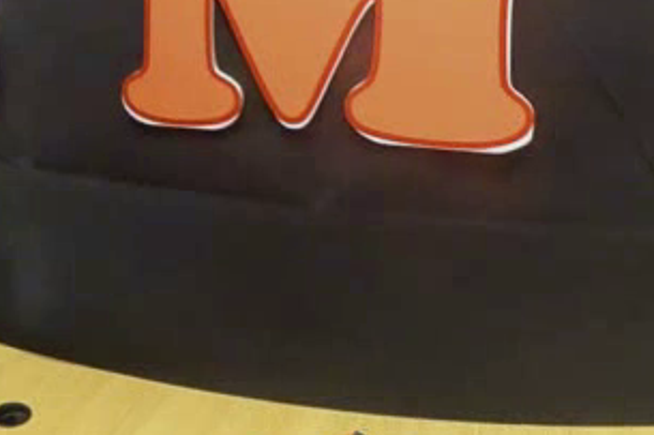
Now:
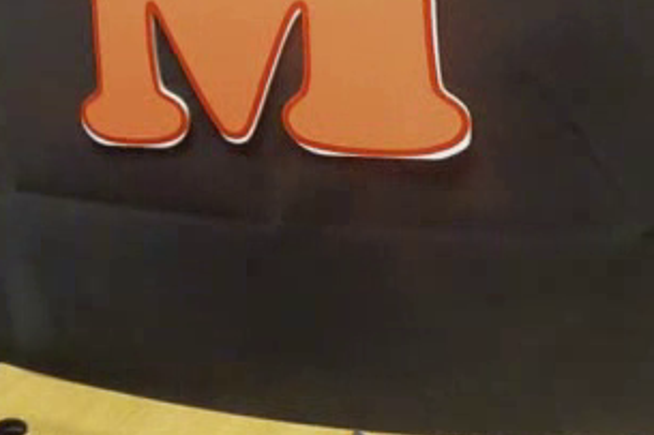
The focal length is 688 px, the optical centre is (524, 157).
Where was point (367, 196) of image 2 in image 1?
[420, 185]
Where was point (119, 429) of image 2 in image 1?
[128, 415]
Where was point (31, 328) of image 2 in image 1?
[35, 309]
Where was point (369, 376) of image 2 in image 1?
[398, 362]
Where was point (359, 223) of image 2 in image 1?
[407, 213]
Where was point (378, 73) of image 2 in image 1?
[448, 67]
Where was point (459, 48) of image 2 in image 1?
[529, 47]
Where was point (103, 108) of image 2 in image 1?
[148, 86]
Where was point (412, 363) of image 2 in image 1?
[441, 350]
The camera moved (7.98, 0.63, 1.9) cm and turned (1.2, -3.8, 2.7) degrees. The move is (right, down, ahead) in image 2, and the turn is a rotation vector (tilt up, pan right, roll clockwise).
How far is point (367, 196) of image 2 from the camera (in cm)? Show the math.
In image 1: (420, 185)
Lens distortion: small
Corrected for the turn = (420, 185) rotated by (-1.2, 3.8, -2.7) degrees = (468, 203)
Shift in x = 468 − 367 = 101 px
Pixels from centre = 468 − 524 = -56 px
Depth = (focal length × move right − pixels from centre × move ahead) ÷ shift = (688 × 7.98 − (-56) × 1.9) ÷ 101 = (5490.24 − (-106.4)) ÷ 101 = 5596.64 ÷ 101 = 55.4 cm
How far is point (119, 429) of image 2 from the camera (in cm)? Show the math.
In image 1: (128, 415)
Lens distortion: too large to triangulate
Estimated depth ≈ 63.5 cm
